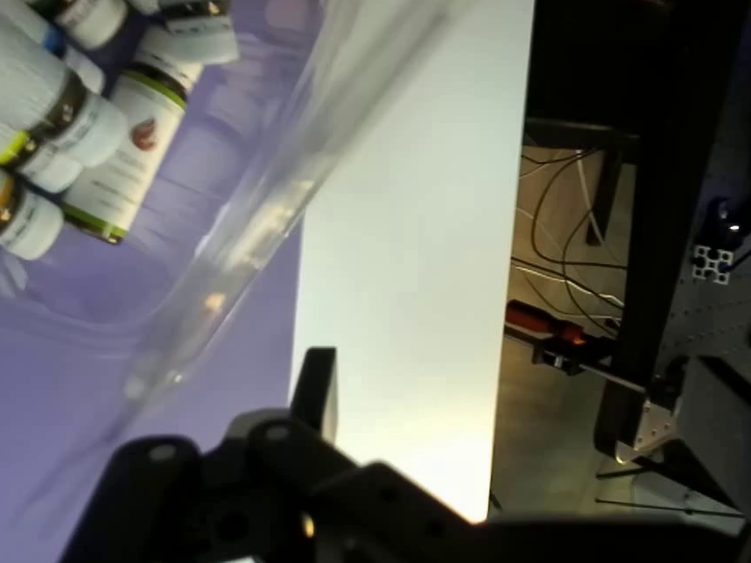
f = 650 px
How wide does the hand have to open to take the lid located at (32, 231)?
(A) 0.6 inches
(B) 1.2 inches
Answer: A
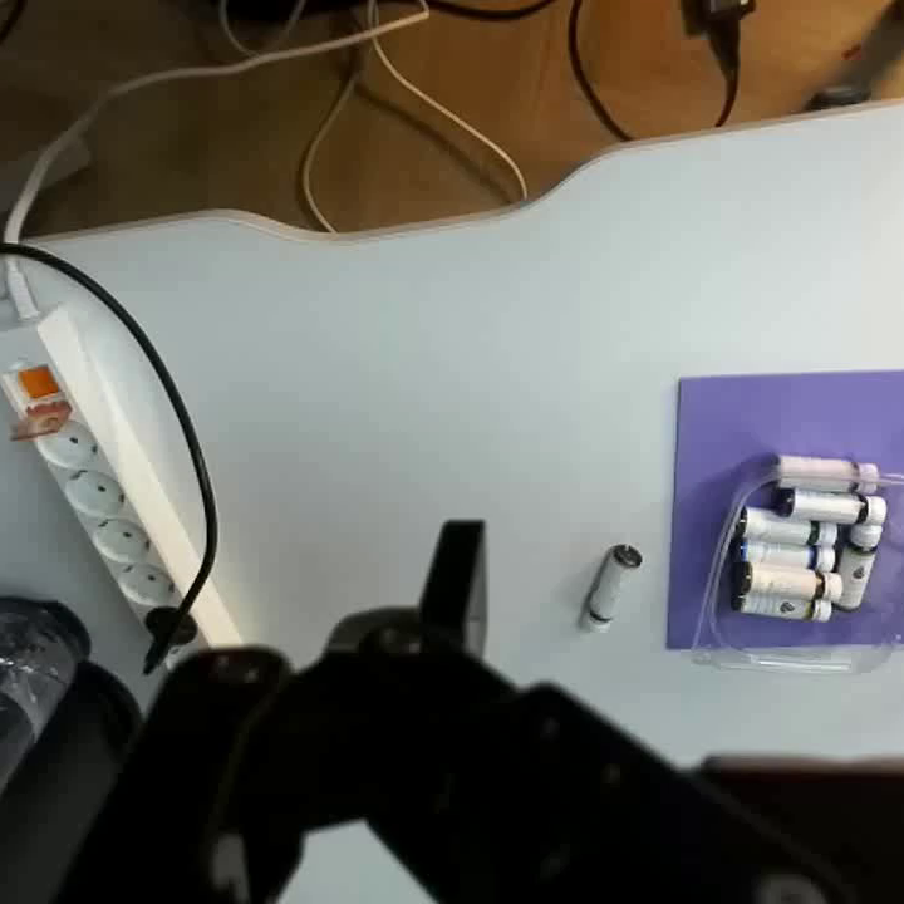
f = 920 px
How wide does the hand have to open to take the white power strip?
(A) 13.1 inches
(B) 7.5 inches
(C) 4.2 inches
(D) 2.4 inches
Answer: D
